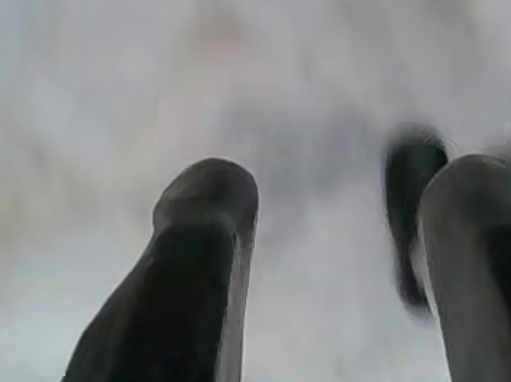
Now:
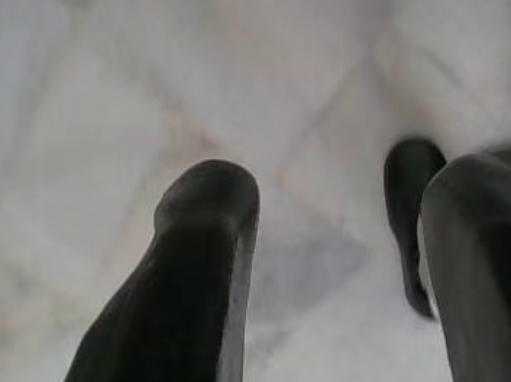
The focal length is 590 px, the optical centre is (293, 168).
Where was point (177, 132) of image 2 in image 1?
[206, 13]
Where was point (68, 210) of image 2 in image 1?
[91, 86]
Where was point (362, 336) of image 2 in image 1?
[377, 233]
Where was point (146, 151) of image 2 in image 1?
[174, 31]
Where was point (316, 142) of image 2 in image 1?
[345, 32]
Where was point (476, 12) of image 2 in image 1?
out of view
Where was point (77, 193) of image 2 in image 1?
[101, 69]
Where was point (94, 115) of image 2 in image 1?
out of view
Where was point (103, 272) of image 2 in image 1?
[121, 152]
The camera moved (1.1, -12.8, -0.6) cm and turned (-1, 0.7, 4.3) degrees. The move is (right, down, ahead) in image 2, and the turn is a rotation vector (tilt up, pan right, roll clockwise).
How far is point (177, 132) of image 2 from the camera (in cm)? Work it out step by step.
Match in image 1: (206, 13)
Lens distortion: small
With the camera's turn undone = (206, 13) rotated by (1, -0.7, -4.3) degrees = (186, 9)
Shift in y = 9 - 132 = -123 px
Pixels from centre = 9 - 168 = -159 px
Depth = (focal length · move down - pixels from centre · move ahead) / shift = (590 · (-12.8) - (-159) · (-0.6)) / (-123) = (-7552 - 95.4) / (-123) = -7647.4 / (-123) = 62.2 cm
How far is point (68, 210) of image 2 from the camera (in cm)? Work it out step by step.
Match in image 1: (91, 86)
Lens distortion: small
With the camera's turn undone = (91, 86) rotated by (1, -0.7, -4.3) degrees = (76, 91)
Shift in y = 91 - 210 = -119 px
Pixels from centre = 91 - 168 = -77 px
Depth = (focal length · move down - pixels from centre · move ahead) / shift = (590 · (-12.8) - (-77) · (-0.6)) / (-119) = (-7552 - 46.2) / (-119) = -7598.2 / (-119) = 63.9 cm
